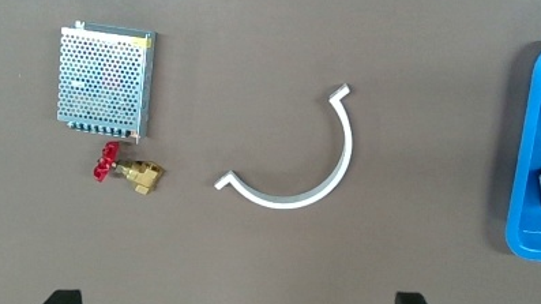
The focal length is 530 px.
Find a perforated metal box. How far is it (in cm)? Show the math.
Pixel: (105, 74)
Edge pixels: (99, 132), (108, 27)
Size in pixels = √((108 - 99)² + (132 - 27)²) = 105 px
Real size ≈ 12.4 cm
Distance = focal length · real size / size in pixels = 530 · 12.4 / 105 = 62.6 cm
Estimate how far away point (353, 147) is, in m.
0.645
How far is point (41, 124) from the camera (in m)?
0.659
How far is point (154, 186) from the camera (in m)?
0.668
